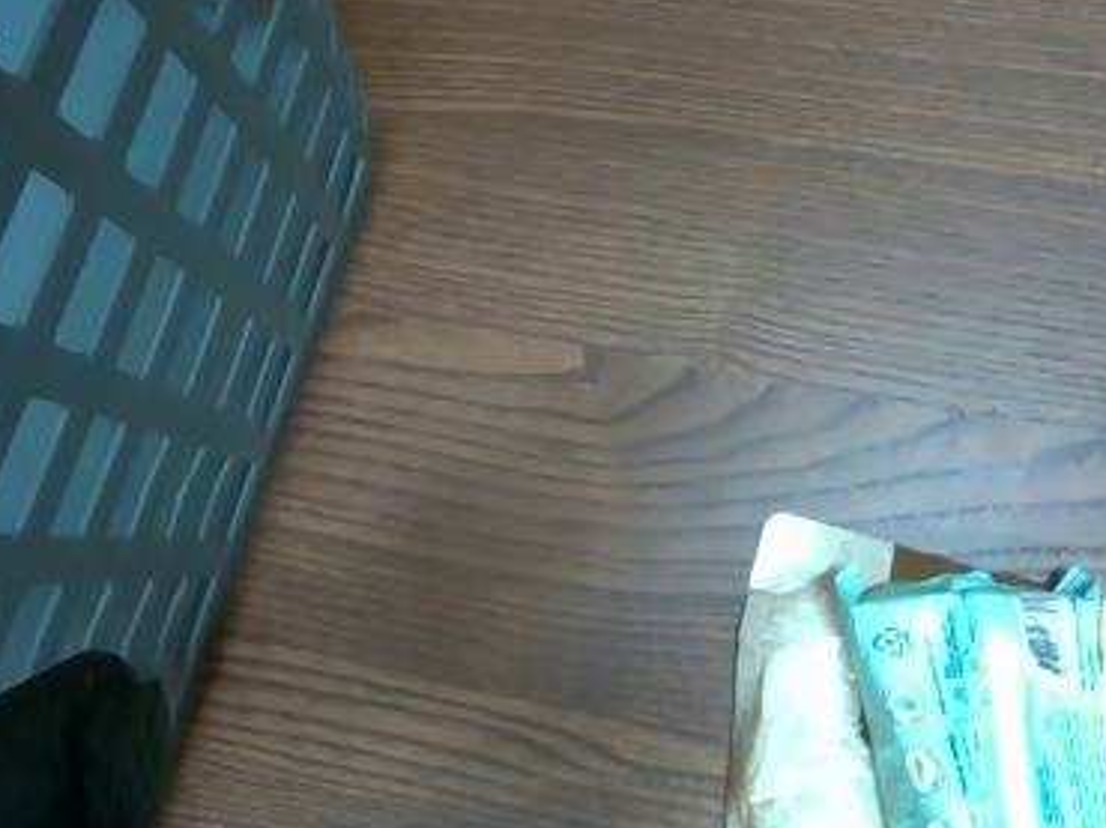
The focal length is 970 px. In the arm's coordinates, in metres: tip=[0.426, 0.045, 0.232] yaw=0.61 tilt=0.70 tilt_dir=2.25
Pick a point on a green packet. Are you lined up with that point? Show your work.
Green packet: at (978, 650)
Spot straight below the gripper: (651, 642)
Gap right in the image: about 0.097 m
Gap up in the image: about -0.001 m
Image right, in the arm's axes = (cos(yaw), sin(yaw)) = (cos(0.61), sin(0.61)) = (0.820, 0.573)
Image up, in the arm's axes = (-sin(yaw), cos(yaw)) = (-0.573, 0.820)
Move = gap right * image right + gap up * image up = 0.097 * (0.820, 0.573) + (-0.001) * (-0.573, 0.820) = (0.080, 0.055) m
Target = tip + move = (0.426, 0.045) + (0.080, 0.055) = (0.506, 0.100) m
Distance to move = sqrt(0.080^2 + 0.055^2) = 0.097 m
Lined up (within 0.02 m)? 0.097 >= 0.02, so no
